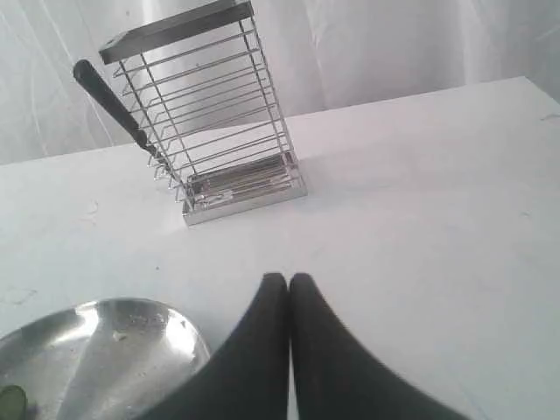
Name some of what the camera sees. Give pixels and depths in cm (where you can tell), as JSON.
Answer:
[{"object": "holder", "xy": [211, 115], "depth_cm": 77.7}, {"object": "wires", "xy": [179, 135]}]

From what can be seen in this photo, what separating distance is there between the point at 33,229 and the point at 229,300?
0.978ft

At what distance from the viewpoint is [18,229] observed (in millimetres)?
526

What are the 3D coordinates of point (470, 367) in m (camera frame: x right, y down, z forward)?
(0.124, 0.113, 0.281)

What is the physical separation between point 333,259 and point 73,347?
22.5 cm

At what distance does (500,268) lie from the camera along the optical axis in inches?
13.72

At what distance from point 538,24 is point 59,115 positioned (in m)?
0.879

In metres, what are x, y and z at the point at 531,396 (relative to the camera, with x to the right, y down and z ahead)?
(0.151, 0.122, 0.259)

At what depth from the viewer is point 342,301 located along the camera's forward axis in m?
0.345

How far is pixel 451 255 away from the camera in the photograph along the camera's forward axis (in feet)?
1.214

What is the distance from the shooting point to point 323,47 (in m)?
0.710

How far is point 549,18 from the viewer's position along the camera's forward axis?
636mm

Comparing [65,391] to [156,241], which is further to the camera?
[156,241]

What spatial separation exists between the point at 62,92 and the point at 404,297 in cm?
80.1

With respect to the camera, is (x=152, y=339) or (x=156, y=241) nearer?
(x=152, y=339)

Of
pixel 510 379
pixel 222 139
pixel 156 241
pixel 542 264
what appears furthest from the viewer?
pixel 222 139

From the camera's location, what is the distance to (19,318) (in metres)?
0.390

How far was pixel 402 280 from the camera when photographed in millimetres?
353
